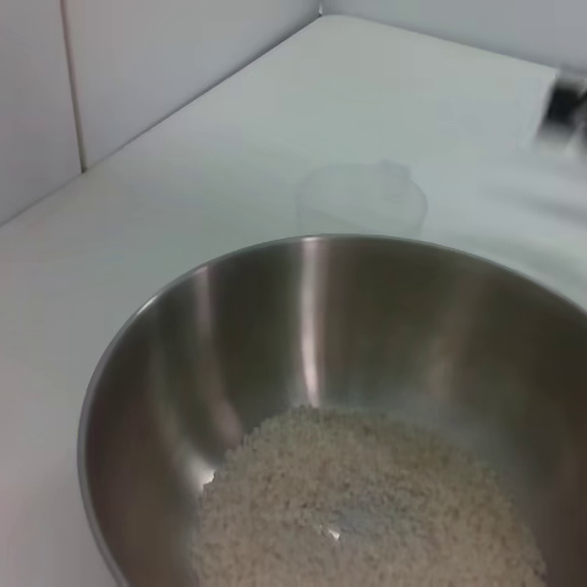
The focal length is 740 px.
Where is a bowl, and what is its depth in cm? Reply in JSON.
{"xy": [306, 318], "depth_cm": 36.8}
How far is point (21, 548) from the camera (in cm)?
31.9
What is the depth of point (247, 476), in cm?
34.5
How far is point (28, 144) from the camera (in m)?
0.48
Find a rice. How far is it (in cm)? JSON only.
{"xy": [367, 514], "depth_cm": 33.4}
